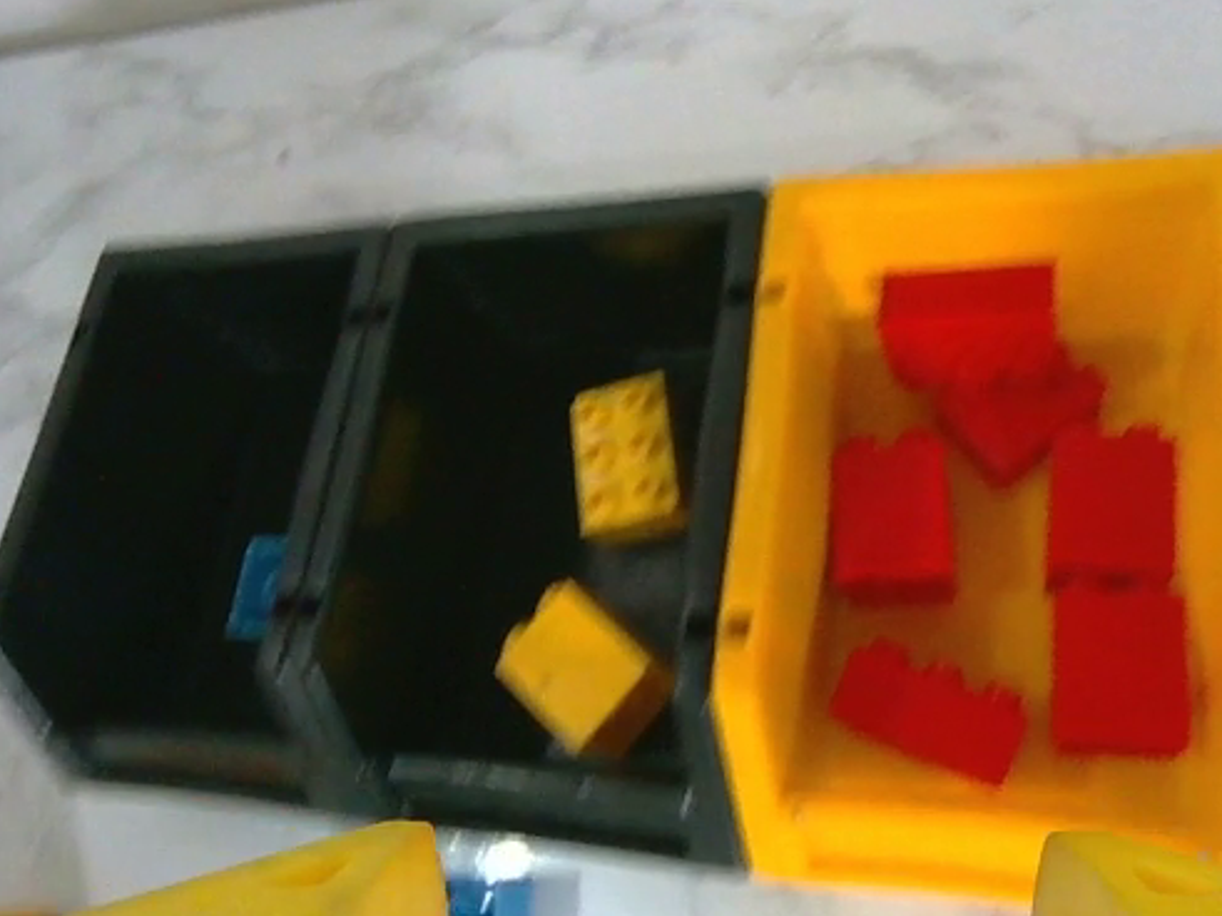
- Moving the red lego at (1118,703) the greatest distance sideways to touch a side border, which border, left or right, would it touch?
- Left
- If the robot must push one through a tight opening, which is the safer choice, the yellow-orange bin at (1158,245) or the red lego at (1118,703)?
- The red lego
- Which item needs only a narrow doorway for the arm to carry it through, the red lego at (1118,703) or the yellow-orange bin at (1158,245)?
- The red lego
